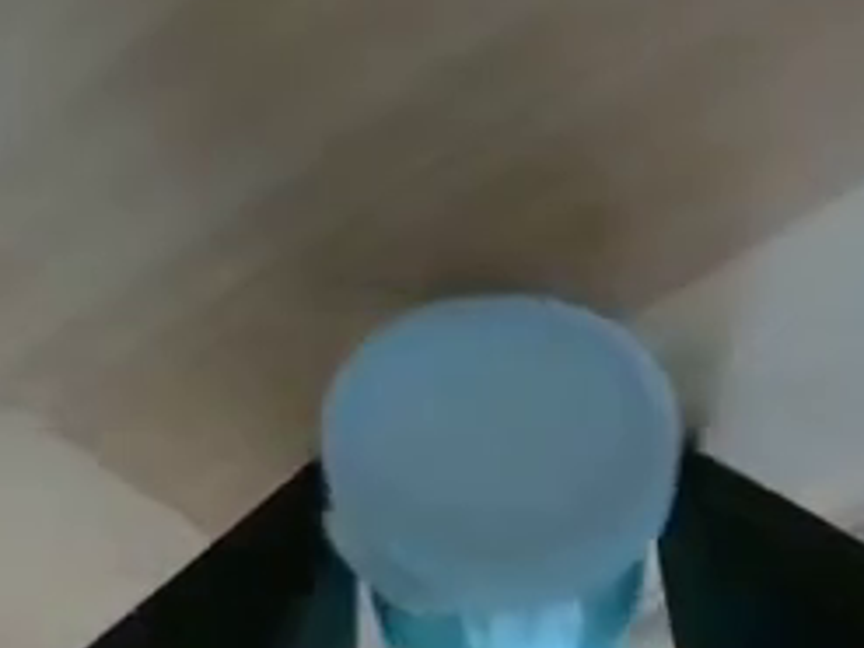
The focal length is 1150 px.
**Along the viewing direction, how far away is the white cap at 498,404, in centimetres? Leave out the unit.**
8.5

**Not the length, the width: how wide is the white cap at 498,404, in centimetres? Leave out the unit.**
2.7

